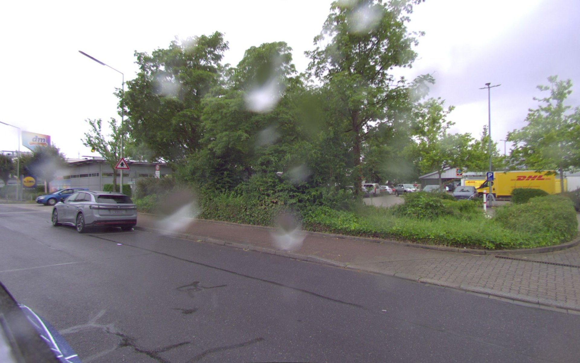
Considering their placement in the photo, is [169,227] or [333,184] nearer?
[333,184]

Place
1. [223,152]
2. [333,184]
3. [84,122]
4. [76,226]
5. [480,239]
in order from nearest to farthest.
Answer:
[480,239] → [333,184] → [76,226] → [223,152] → [84,122]

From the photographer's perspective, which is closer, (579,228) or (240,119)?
(579,228)

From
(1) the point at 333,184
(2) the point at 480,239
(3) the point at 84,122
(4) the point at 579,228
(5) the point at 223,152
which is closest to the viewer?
(2) the point at 480,239

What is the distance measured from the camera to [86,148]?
107 feet

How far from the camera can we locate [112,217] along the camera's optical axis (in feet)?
36.1

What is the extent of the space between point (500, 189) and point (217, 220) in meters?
29.8

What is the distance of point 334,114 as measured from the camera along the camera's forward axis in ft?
32.0

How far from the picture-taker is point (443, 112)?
84.9 ft

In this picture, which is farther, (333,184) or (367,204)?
(367,204)

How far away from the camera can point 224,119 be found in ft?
39.7

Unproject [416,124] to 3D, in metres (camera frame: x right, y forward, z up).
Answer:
(4.84, 11.10, 2.00)

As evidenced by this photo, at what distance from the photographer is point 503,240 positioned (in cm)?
664

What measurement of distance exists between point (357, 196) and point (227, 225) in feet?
17.3

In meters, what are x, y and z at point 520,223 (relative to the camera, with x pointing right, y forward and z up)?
(5.73, 7.33, -1.01)

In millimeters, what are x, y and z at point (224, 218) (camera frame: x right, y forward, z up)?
(-2550, 12574, -1530)

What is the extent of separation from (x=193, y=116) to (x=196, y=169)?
9.89 ft

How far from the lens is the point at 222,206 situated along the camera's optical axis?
12.7m

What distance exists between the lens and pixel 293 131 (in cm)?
1375

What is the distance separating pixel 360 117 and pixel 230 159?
5829 mm

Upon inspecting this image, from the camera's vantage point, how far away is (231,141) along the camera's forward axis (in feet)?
39.3

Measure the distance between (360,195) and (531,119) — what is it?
62.3 feet

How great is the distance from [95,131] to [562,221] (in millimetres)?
39548
